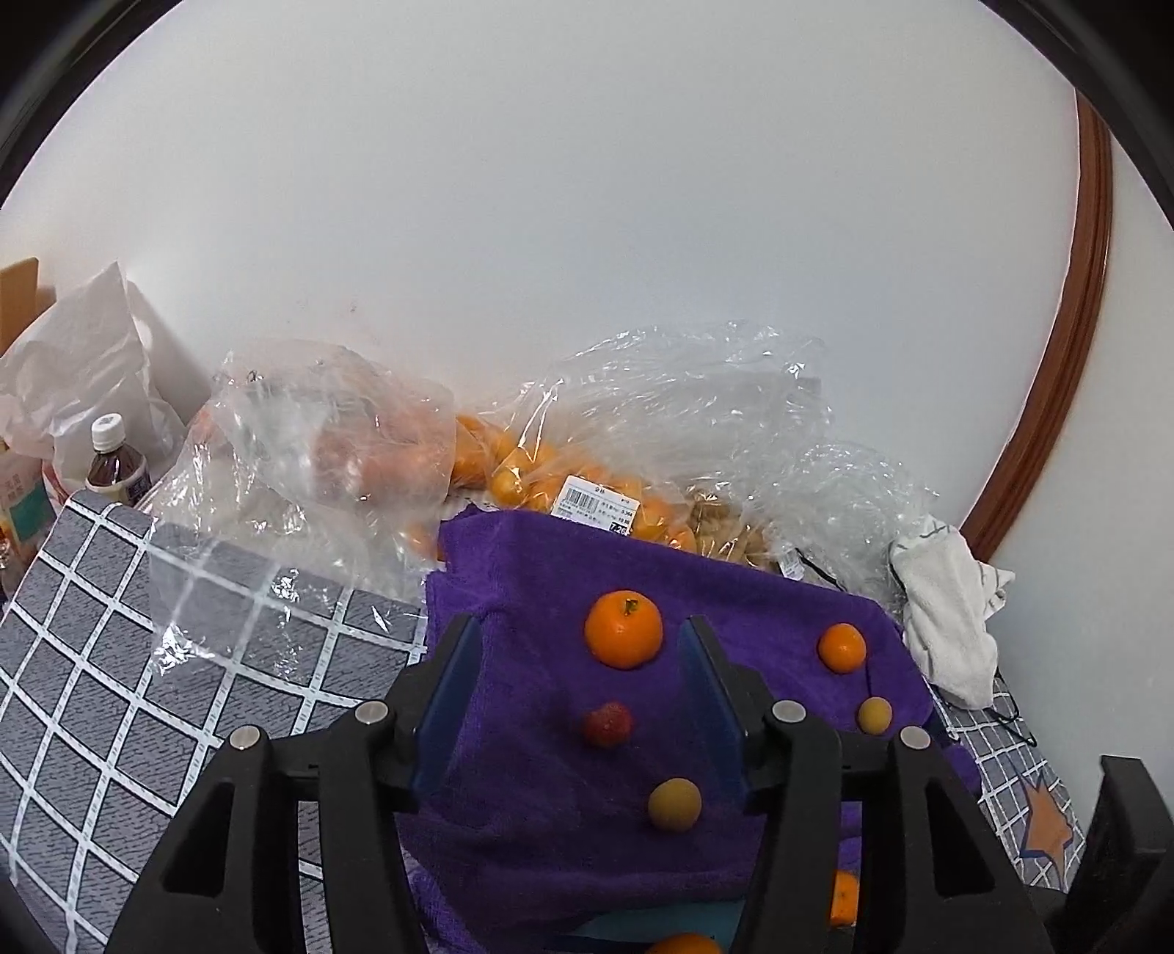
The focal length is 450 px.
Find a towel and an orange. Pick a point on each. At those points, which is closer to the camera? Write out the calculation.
Towel: at (952, 591), depth ≈ 33.0 cm
Orange: at (621, 630), depth ≈ 22.3 cm
Compare the depths: 22.3 < 33.0
Closer to the camera: orange
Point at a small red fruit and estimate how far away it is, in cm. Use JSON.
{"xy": [605, 726], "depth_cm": 18.5}
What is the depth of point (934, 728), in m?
0.232
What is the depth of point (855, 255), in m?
0.330
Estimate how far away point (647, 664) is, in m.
0.246
